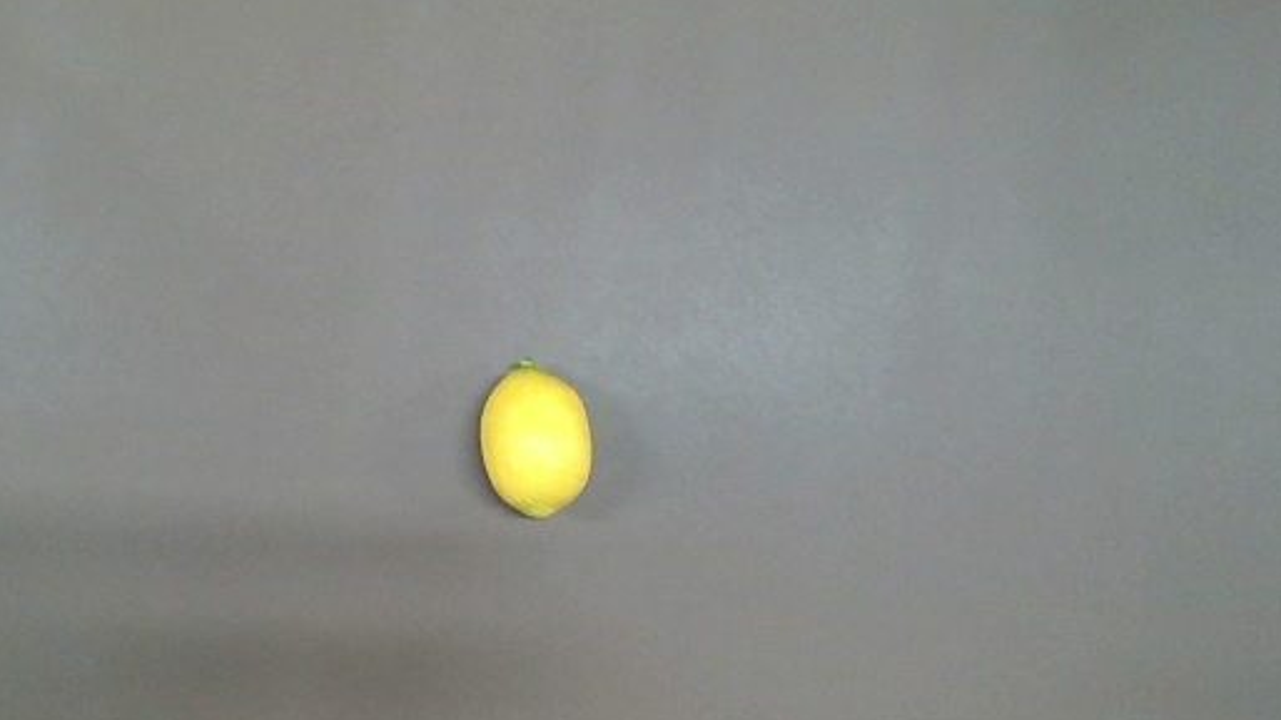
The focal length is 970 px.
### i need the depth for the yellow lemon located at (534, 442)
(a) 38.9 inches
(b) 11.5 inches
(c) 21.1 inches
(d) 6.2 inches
(c) 21.1 inches

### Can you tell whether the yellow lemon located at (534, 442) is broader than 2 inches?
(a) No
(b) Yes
(b) Yes

